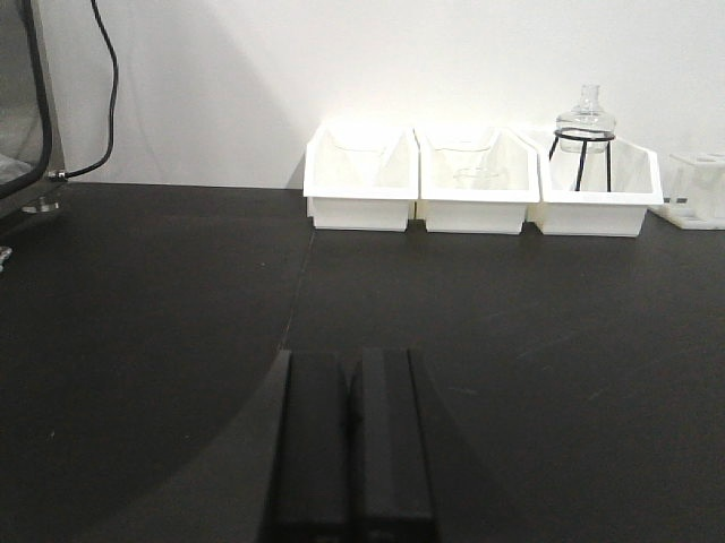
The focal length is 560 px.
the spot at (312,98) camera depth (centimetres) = 92.9
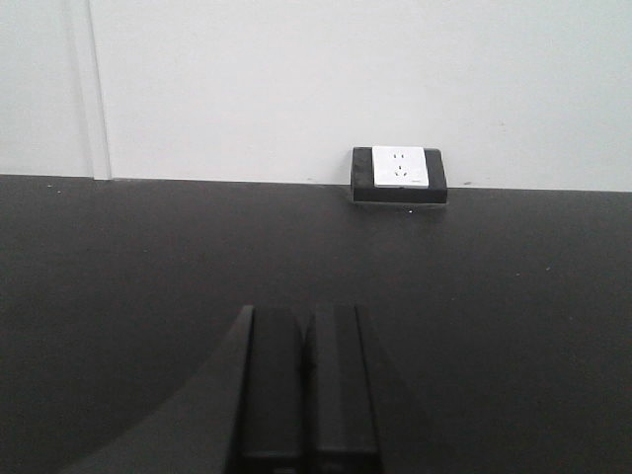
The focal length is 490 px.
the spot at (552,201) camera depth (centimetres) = 78.8
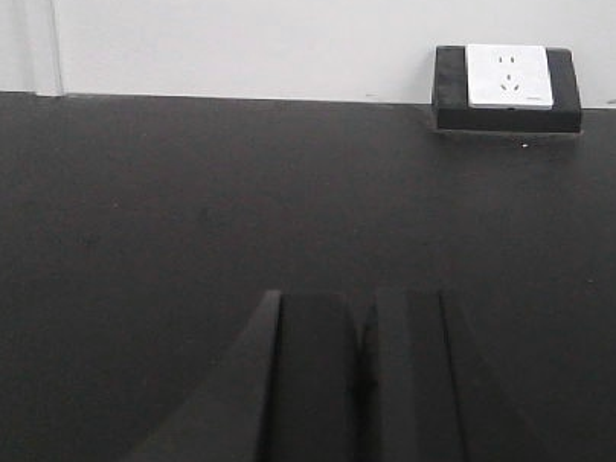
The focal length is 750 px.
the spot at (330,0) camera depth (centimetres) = 79.1
